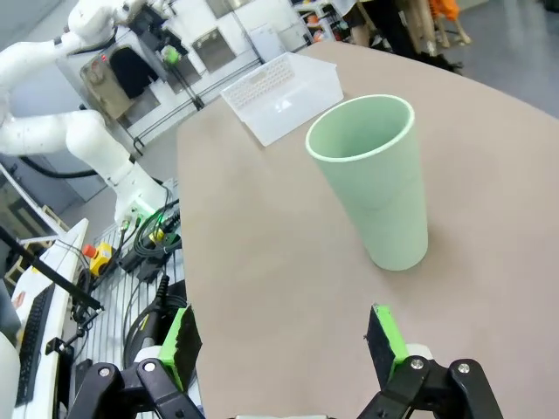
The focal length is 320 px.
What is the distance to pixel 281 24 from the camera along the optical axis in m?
3.451

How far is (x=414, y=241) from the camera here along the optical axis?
0.911 feet

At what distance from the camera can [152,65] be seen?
3314mm

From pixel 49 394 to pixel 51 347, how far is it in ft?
0.468

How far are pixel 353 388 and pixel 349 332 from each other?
0.190ft

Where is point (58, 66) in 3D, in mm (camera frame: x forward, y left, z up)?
(2569, 2446, 1693)

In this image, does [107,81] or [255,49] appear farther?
[255,49]

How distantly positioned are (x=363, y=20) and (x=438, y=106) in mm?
1930

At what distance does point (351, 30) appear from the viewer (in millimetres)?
2023

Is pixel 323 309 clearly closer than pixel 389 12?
Yes

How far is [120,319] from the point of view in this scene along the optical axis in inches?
27.41

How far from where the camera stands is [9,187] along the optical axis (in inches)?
27.37

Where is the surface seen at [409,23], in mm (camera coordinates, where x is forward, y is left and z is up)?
(1830, -911, 1413)

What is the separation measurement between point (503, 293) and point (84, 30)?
2.870 ft

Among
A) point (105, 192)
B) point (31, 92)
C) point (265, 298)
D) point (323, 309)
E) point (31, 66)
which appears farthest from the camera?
point (105, 192)

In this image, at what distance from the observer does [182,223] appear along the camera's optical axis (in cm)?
55.6

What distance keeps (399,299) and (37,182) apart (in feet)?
16.020

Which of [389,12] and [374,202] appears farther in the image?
[389,12]

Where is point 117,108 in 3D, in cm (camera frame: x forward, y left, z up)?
(325.8, 193.7, 133.1)

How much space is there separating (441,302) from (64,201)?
4.897m

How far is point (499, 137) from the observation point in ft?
1.162

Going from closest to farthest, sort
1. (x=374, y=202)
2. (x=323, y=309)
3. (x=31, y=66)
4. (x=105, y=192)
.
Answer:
(x=374, y=202)
(x=323, y=309)
(x=31, y=66)
(x=105, y=192)

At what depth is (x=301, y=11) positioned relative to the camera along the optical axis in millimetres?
2795
